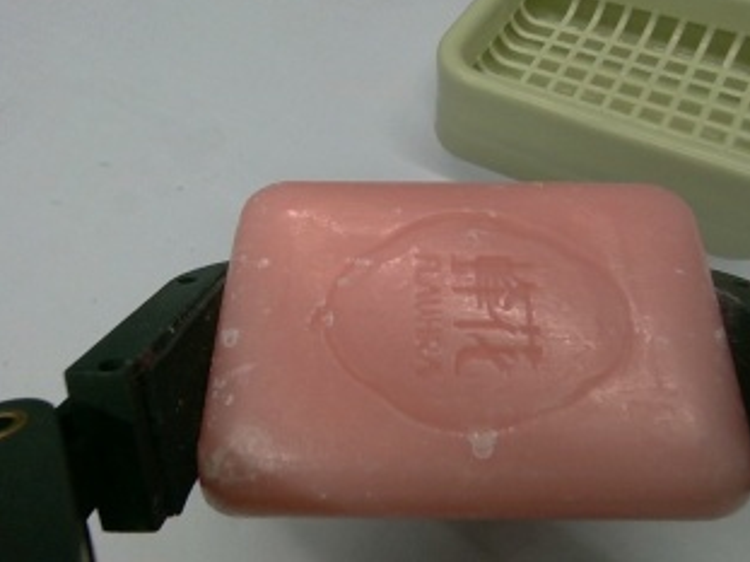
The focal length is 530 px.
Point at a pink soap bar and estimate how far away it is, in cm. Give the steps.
Pixel: (471, 370)
Endpoints: (215, 350), (727, 350)
Apparent span = 727 - 215 = 512 px
Physical span ≈ 7.1 cm
Depth = focal length × physical span / apparent span = 530 × 7.1 / 512 = 7.3 cm
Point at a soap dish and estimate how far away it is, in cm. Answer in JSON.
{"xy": [688, 85], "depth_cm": 17.4}
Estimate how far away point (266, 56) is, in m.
0.228
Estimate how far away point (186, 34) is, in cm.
24.2
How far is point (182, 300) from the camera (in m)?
0.079
